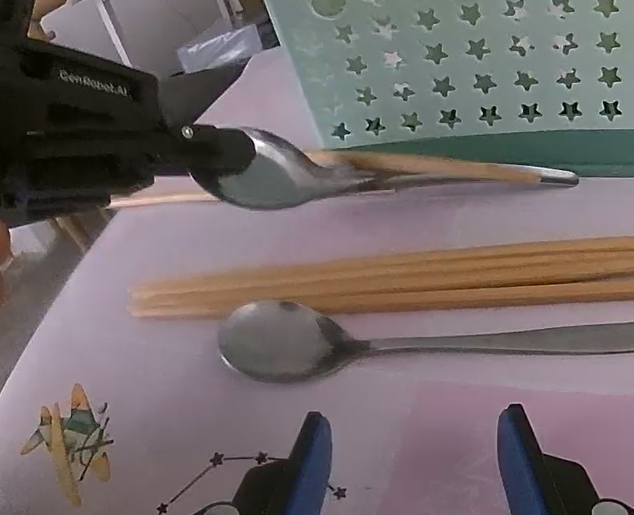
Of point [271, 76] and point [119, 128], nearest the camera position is point [119, 128].
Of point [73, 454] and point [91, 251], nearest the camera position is point [73, 454].
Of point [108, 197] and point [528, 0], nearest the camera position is point [528, 0].
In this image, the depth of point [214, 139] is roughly 20 cm.
